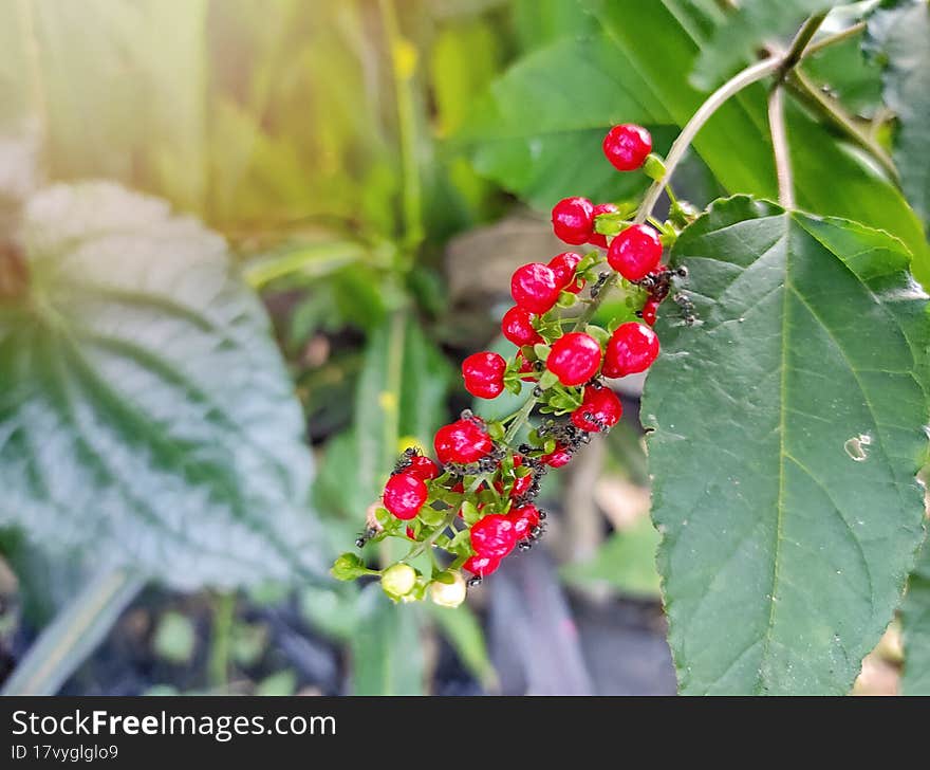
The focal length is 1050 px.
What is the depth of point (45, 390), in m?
0.12
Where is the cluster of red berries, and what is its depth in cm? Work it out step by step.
Pixel: (562, 391)
Endpoints: (406, 599), (651, 142)
Apparent size = sqrt((651 - 406)**2 + (599 - 142)**2) = 519 px
Actual size ~ 4.2 cm
Distance = focal length * actual size / apparent size = 1050 * 4.2 / 519 = 8.5 cm
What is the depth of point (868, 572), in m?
0.08
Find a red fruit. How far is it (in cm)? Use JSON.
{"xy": [462, 442], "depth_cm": 8.4}
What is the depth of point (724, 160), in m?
0.10
